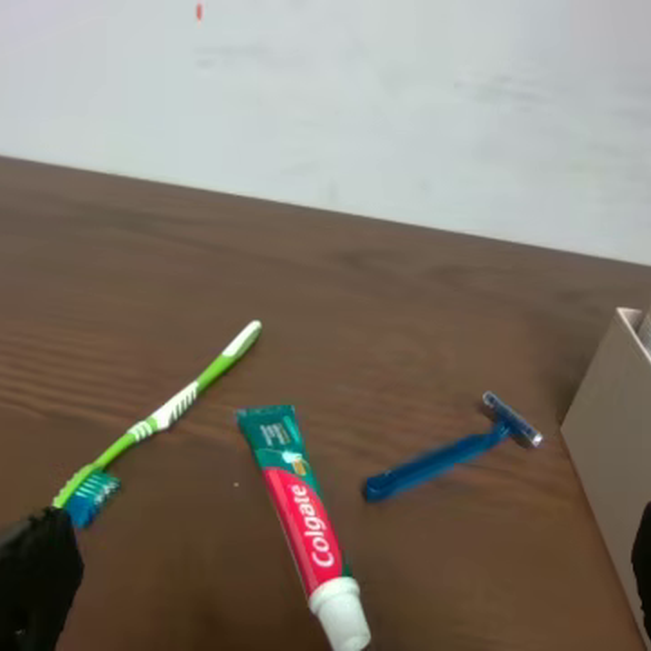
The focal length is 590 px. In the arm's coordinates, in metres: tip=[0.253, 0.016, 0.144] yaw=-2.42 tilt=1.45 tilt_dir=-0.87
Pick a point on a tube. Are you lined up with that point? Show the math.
Tube: at (268, 424)
Going straight down, the gripper lands: below the image
Offset right in the image ≈ -0.018 m
Offset up in the image ≈ 0.181 m
Image right, in the arm's axes = (cos(yaw), sin(yaw)) = (cos(-2.42), sin(-2.42)) = (-0.751, -0.661)
Image up, in the arm's axes = (-sin(yaw), cos(yaw)) = (0.661, -0.751)
Move = offset right × image right + offset up × image up = -0.018 × (-0.751, -0.661) + 0.181 × (0.661, -0.751) = (0.133, -0.124) m
Target = tip + move = (0.253, 0.016) + (0.133, -0.124) = (0.386, -0.108) m
Length of the move = √(0.133² + (-0.124)²) = 0.182 m
Lined up (within 0.02 m)? 0.182 ≥ 0.02, so no
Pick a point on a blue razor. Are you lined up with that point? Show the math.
Blue razor: at (433, 463)
Going straight down, the gripper lands: below the image
Offset right in the image ≈ 0.074 m
Offset up in the image ≈ 0.169 m
Image right, in the arm's axes = (cos(yaw), sin(yaw)) = (cos(-2.42), sin(-2.42)) = (-0.751, -0.661)
Image up, in the arm's axes = (-sin(yaw), cos(yaw)) = (0.661, -0.751)
Move = offset right × image right + offset up × image up = 0.074 × (-0.751, -0.661) + 0.169 × (0.661, -0.751) = (0.056, -0.176) m
Target = tip + move = (0.253, 0.016) + (0.056, -0.176) = (0.309, -0.160) m
Length of the move = √(0.056² + (-0.176)²) = 0.185 m
Lined up (within 0.02 m)? 0.185 ≥ 0.02, so no
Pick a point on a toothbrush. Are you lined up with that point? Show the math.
Toothbrush: at (82, 498)
Going straight down, the gripper lands: below the image
Offset right in the image ≈ -0.098 m
Offset up in the image ≈ 0.122 m
Image right, in the arm's axes = (cos(yaw), sin(yaw)) = (cos(-2.42), sin(-2.42)) = (-0.751, -0.661)
Image up, in the arm's axes = (-sin(yaw), cos(yaw)) = (0.661, -0.751)
Move = offset right × image right + offset up × image up = -0.098 × (-0.751, -0.661) + 0.122 × (0.661, -0.751) = (0.154, -0.027) m
Target = tip + move = (0.253, 0.016) + (0.154, -0.027) = (0.407, -0.011) m
Length of the move = √(0.154² + (-0.027)²) = 0.156 m
Lined up (within 0.02 m)? 0.156 ≥ 0.02, so no
